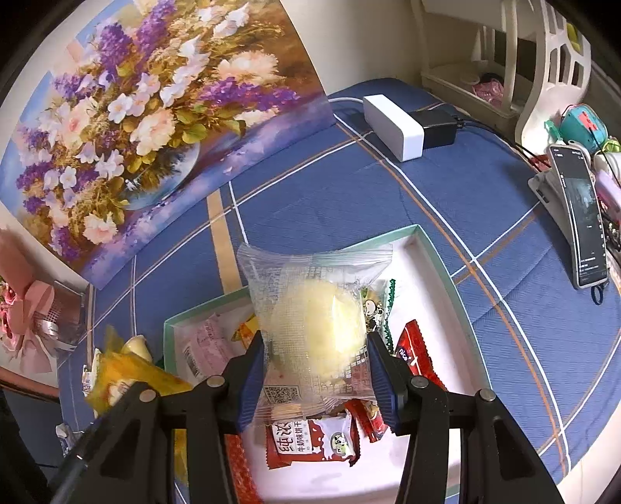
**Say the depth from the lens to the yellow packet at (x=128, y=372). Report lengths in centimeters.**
10.9

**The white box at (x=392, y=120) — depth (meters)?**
0.224

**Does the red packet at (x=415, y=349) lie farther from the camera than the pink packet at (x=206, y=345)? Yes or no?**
no

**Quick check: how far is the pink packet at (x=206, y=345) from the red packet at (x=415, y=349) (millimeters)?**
176

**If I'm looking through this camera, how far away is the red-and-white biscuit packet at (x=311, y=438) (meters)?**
0.151

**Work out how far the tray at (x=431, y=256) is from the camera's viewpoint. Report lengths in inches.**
7.3

